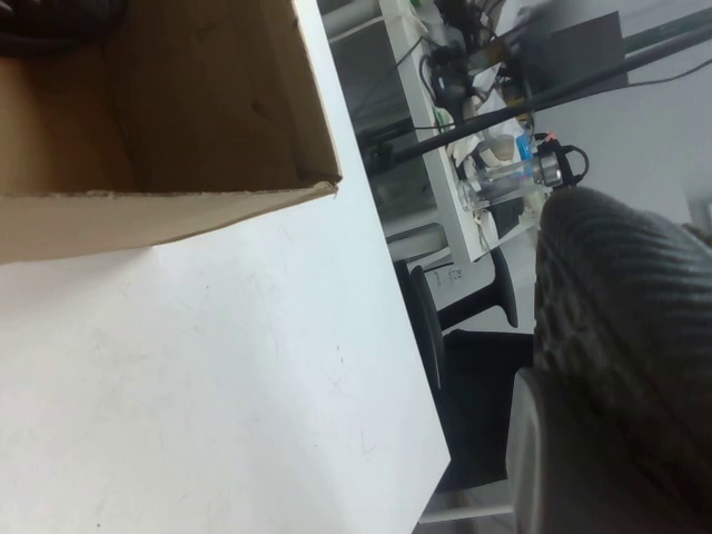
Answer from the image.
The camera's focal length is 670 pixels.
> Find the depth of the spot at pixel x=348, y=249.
About 69 cm
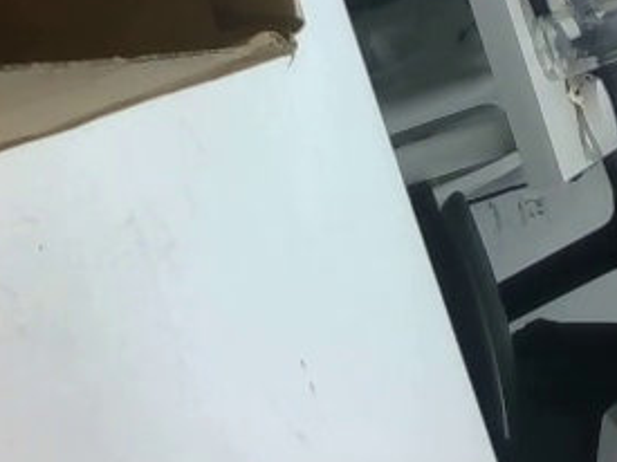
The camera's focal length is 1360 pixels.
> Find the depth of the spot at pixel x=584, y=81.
About 144 cm
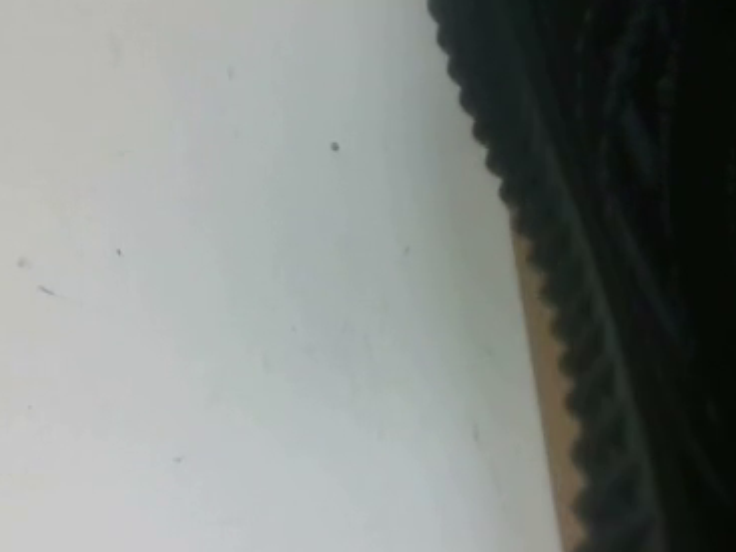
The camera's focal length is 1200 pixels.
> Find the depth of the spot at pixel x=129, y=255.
About 41 cm
